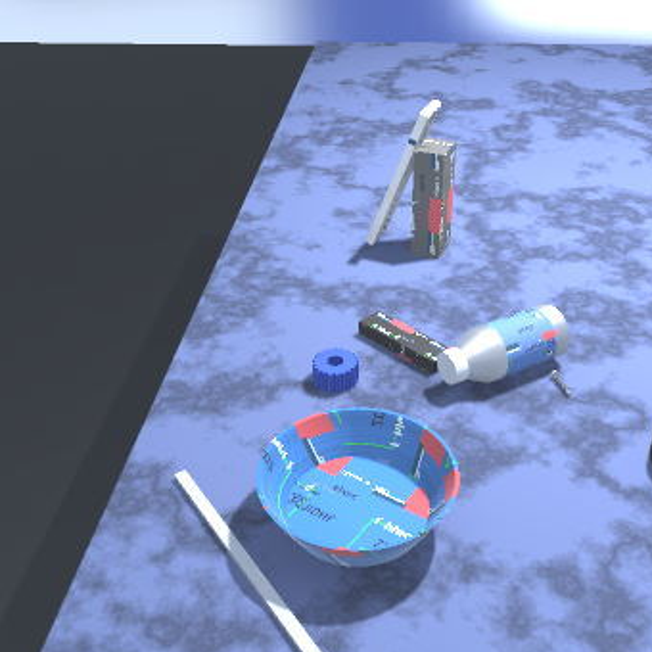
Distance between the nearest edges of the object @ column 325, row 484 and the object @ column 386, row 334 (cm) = 11.3
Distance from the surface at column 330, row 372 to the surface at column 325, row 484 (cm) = 12.4
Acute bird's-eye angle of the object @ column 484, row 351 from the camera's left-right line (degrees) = 28
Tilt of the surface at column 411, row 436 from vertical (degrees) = 26
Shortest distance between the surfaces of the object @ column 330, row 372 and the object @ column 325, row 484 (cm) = 7.4
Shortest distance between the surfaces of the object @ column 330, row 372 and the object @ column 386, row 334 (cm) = 4.6
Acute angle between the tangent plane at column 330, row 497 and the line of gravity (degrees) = 90
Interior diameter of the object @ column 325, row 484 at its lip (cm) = 14.0
